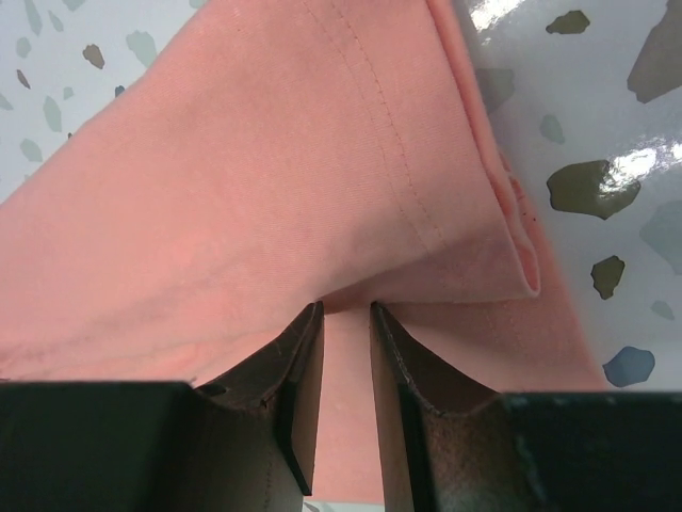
Query: I need the distance between the fingertips and the cloth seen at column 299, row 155. Use cm.
Result: 5.7 cm
